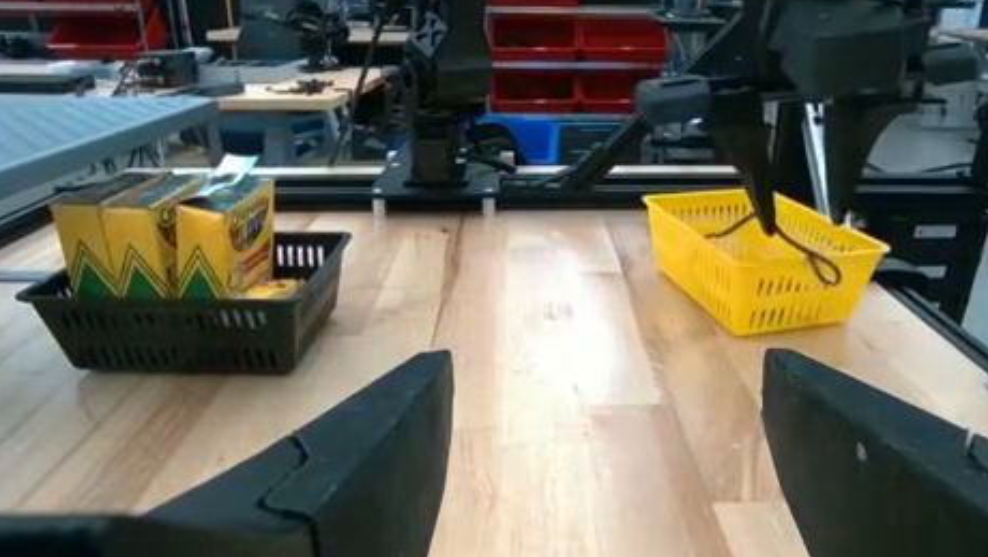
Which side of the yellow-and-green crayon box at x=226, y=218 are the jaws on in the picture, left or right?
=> Right.
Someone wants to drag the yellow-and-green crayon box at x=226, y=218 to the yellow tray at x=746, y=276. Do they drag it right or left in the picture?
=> Right.
